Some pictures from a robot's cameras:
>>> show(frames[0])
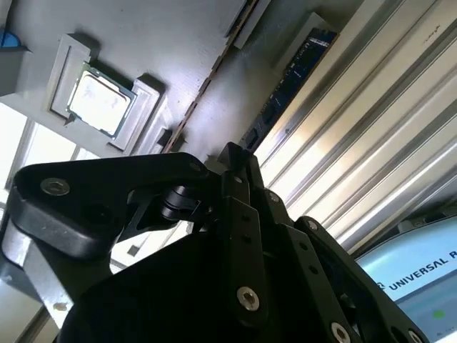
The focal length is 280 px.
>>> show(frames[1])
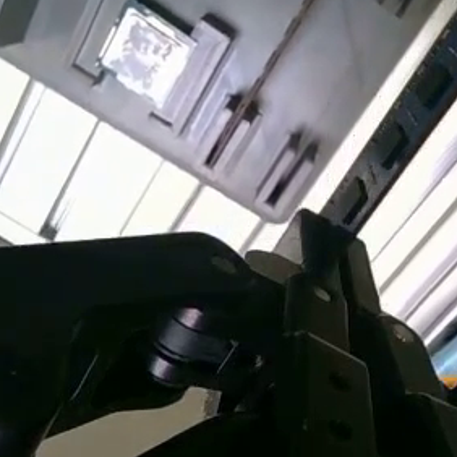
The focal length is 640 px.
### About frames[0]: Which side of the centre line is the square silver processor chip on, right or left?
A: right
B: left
B

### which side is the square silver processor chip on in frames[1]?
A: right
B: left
B

